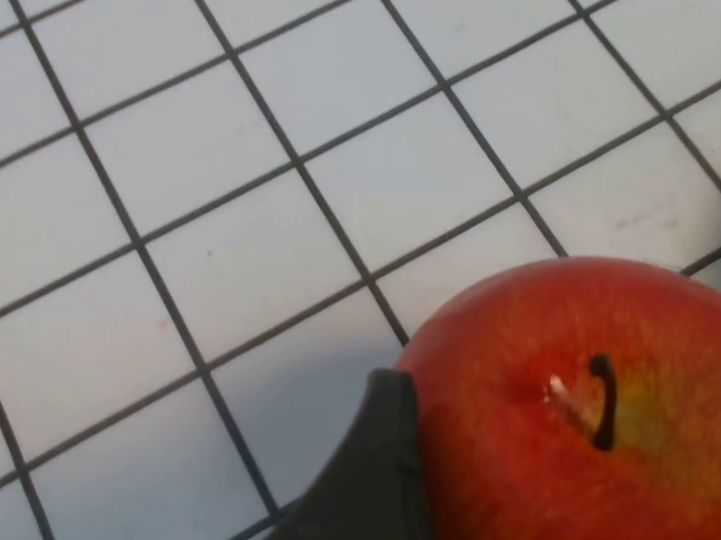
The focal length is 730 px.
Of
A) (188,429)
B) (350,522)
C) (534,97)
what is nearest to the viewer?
(350,522)

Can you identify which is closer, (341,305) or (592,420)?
(592,420)

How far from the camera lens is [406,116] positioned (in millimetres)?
212

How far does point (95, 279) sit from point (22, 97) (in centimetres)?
6.2

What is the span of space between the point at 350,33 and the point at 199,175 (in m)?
0.06

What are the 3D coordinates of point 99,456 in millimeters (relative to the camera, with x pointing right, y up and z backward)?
(-63, -46, -180)

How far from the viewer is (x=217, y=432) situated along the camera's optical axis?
0.18 meters

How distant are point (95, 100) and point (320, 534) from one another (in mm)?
180

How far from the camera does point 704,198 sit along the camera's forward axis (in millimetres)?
200

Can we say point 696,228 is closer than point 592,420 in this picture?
No

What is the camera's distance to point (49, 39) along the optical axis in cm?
22.2

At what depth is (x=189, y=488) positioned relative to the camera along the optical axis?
0.585 ft

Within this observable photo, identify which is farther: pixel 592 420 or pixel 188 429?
pixel 188 429

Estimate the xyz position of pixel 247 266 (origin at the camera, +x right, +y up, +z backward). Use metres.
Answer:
(-0.030, 0.001, -0.196)

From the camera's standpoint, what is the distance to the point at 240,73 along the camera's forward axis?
21.8 centimetres

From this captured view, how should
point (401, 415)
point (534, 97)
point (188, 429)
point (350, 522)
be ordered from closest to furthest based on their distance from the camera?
point (350, 522) → point (401, 415) → point (188, 429) → point (534, 97)

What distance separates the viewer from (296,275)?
0.20 m

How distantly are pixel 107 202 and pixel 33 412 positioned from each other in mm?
59

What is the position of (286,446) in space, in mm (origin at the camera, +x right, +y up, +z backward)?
(-18, -44, -182)

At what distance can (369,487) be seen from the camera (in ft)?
0.25

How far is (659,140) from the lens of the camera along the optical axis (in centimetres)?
20.6

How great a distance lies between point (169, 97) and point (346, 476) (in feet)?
0.53

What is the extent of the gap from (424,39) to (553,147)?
0.05m
